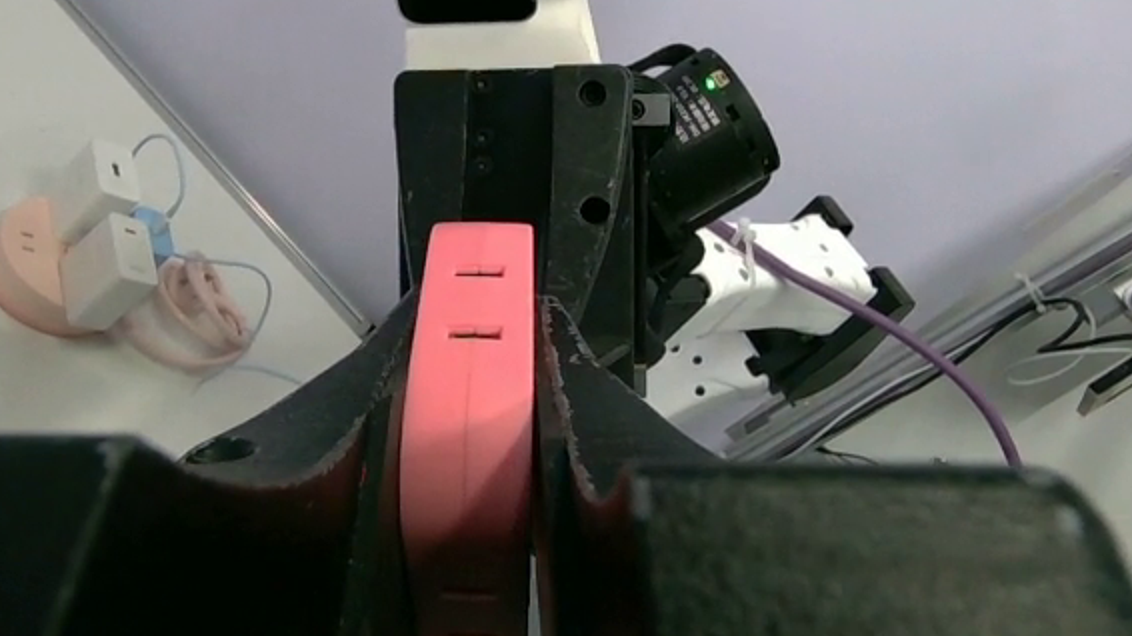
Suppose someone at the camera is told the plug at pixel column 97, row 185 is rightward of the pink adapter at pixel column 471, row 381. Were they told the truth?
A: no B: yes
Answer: A
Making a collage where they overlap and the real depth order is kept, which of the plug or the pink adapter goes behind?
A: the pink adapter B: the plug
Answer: B
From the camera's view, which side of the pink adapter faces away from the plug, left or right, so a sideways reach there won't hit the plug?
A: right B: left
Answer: A
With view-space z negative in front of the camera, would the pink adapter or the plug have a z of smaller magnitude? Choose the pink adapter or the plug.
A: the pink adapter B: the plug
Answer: A
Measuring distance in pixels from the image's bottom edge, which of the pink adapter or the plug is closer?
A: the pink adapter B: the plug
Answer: A
